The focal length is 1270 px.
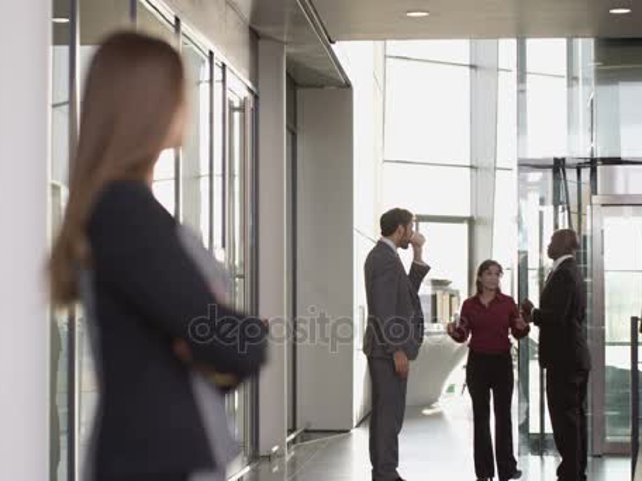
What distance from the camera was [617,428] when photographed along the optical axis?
10120 millimetres

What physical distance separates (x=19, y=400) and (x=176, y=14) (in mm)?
3319

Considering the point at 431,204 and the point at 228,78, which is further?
the point at 431,204

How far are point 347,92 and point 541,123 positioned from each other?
2.36 meters

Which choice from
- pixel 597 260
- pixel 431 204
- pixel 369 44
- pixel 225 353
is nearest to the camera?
pixel 225 353

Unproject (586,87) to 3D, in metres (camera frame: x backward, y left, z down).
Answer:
(-10.49, -2.19, -1.26)

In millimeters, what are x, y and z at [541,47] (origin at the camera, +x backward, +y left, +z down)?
(-10615, -1843, -1619)

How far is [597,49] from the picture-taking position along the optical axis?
10573 millimetres

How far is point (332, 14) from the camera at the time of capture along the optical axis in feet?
30.9

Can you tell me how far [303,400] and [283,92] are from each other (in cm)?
341

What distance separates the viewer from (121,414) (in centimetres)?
180

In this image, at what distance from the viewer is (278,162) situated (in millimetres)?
9674

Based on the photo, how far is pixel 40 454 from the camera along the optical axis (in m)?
4.13

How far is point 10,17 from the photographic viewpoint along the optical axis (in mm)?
4146

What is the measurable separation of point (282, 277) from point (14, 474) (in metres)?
5.71

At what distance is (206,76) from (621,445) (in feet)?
15.4

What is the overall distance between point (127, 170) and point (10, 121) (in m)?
2.43

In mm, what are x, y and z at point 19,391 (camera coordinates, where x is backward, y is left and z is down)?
(-4084, 970, 486)

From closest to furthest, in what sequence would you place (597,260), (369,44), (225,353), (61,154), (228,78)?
1. (225,353)
2. (61,154)
3. (228,78)
4. (597,260)
5. (369,44)

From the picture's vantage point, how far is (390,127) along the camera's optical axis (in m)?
18.6

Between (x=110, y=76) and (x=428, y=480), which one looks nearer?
(x=110, y=76)

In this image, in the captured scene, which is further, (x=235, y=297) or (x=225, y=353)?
(x=235, y=297)

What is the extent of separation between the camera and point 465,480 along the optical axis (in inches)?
335
